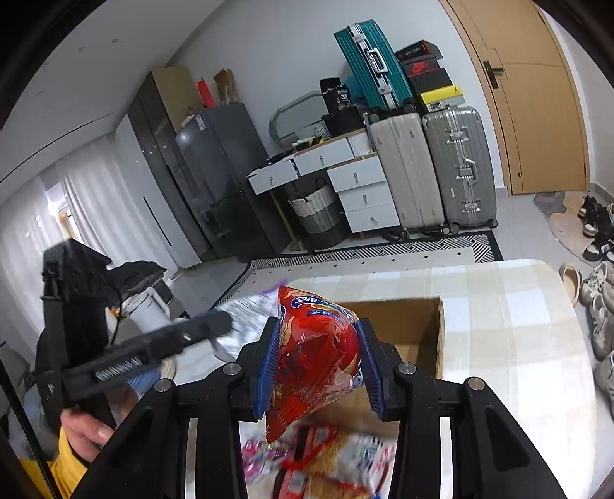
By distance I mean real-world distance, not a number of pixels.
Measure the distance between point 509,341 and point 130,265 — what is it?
90.68 inches

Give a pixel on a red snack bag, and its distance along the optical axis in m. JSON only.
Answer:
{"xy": [314, 354], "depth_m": 0.107}

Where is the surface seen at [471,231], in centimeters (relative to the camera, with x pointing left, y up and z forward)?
(-109.9, 14.3, 131.3)

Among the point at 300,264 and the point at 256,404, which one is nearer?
the point at 256,404

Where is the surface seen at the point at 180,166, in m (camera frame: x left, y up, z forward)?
(1.373, 0.924, 2.212)

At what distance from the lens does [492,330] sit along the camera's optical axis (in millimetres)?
276

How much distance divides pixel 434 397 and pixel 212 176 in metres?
2.312

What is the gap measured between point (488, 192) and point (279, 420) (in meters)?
1.604

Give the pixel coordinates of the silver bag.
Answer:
[244,319]

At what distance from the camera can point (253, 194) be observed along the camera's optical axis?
1.998 metres

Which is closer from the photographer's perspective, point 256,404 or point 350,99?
point 256,404

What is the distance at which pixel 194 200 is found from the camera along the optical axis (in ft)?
7.933

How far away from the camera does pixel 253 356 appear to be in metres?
0.085

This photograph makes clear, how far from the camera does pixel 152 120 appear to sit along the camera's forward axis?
2.015 metres

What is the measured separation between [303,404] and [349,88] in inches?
68.71

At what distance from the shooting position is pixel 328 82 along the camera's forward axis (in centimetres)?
132.2

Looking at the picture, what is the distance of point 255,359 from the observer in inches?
3.27

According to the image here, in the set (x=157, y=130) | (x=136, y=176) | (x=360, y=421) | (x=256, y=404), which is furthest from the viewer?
(x=136, y=176)

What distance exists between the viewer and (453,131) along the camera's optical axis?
106.2cm
